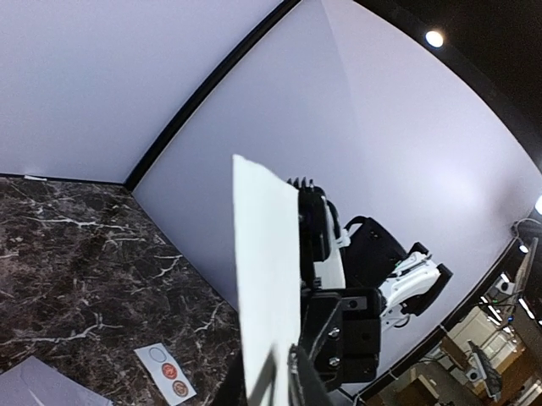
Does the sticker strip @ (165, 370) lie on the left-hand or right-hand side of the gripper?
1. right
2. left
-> 2
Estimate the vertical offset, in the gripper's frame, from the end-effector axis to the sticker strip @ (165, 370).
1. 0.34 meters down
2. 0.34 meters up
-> 1
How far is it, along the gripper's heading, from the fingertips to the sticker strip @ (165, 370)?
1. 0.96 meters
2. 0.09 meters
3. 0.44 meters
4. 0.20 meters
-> 4
